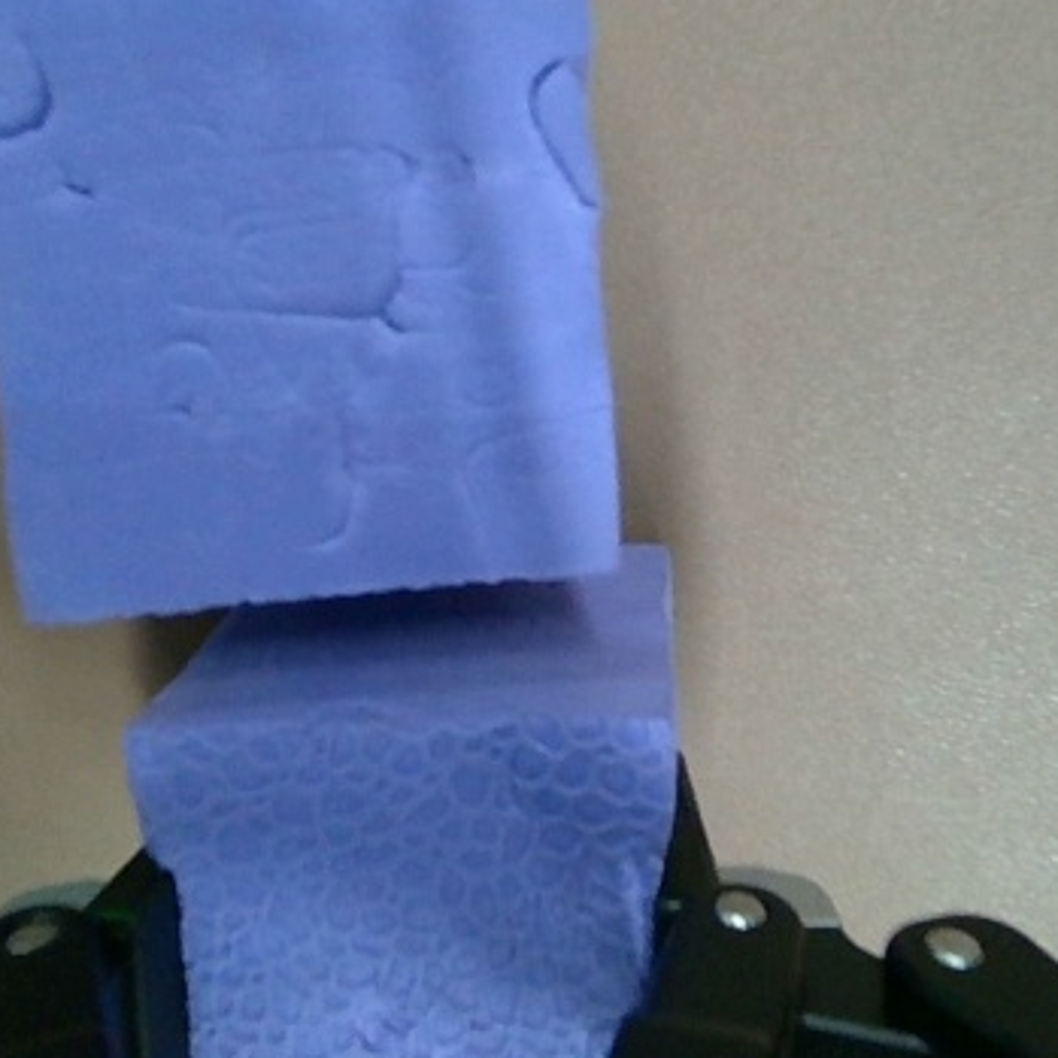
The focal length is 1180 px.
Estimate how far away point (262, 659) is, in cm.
13.4
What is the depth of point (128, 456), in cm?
11.0
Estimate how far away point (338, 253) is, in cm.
10.9
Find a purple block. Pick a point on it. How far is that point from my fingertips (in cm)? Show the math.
Where the fingertips would meet: at (445, 807), depth ≈ 16.4 cm
Purple block: at (407, 865), depth ≈ 12.0 cm
Ahead = object depth - fingertip depth = 12.0 - 16.4 = -4.4 cm
Right of the fingertips ≈ -0.1 cm
Down from the fingertips ≈ -1.0 cm
Distance = √(ahead² + right² + down²) = √((-4.4)² + (-0.1)² + (-1.0)²) = 4.5 cm
